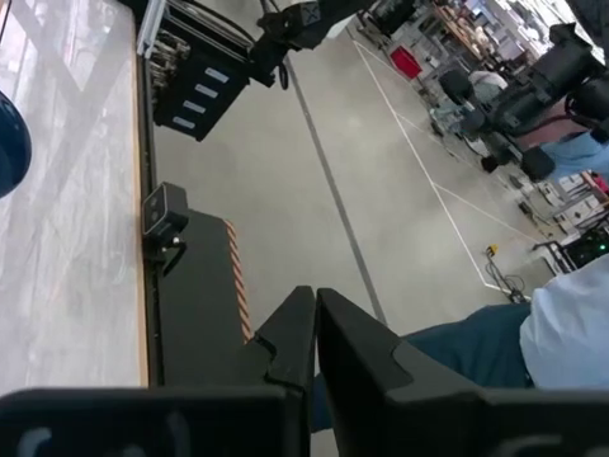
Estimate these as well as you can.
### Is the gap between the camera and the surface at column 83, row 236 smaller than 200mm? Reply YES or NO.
NO

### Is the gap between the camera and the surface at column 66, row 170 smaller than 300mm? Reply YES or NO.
NO

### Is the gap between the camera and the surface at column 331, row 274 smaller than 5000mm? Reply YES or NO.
YES

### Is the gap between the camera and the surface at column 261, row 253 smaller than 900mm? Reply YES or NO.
NO

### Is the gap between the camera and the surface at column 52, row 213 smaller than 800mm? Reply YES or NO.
YES

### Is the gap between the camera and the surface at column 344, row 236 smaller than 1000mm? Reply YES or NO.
NO

